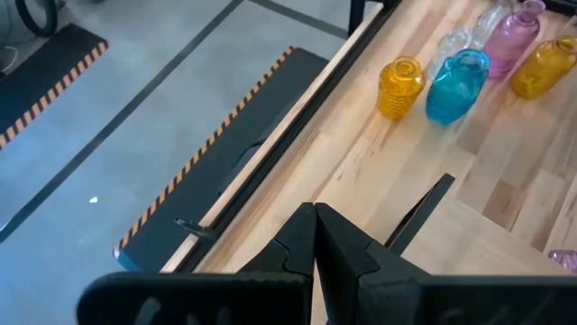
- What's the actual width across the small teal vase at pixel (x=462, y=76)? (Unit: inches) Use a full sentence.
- The real-world width of the small teal vase at pixel (x=462, y=76) is close to 2.6 inches.
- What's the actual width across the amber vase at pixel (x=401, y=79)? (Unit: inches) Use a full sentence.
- The real-world width of the amber vase at pixel (x=401, y=79) is close to 2.7 inches.
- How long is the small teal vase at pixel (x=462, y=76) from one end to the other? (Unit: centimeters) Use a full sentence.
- From one end to the other, the small teal vase at pixel (x=462, y=76) is roughly 12.3 centimeters.
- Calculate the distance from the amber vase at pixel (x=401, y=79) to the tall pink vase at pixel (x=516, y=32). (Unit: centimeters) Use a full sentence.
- Between the amber vase at pixel (x=401, y=79) and the tall pink vase at pixel (x=516, y=32), the distance is 20.6 centimeters.
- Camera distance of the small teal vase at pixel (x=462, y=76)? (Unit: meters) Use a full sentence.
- In camera coordinates, the small teal vase at pixel (x=462, y=76) has a depth of 0.417 meters.
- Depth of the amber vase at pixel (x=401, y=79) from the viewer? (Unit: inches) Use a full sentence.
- Along the camera's viewing axis, the amber vase at pixel (x=401, y=79) is 17.7 inches out.
